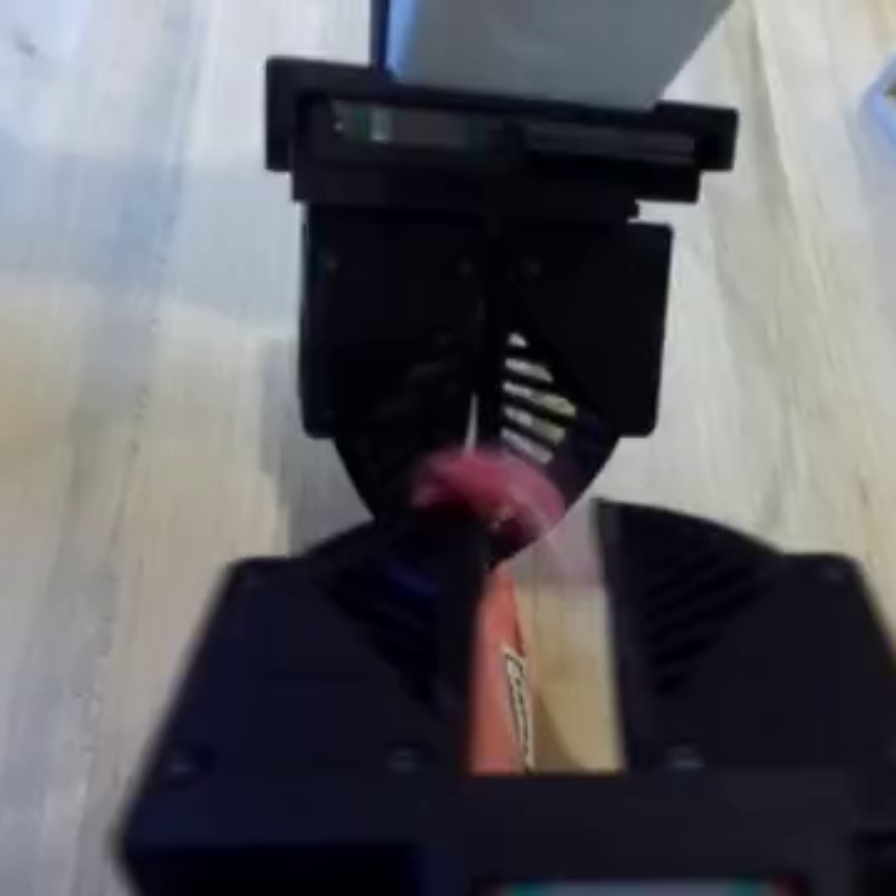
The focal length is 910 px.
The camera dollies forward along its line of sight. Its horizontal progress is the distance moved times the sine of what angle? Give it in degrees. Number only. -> 26
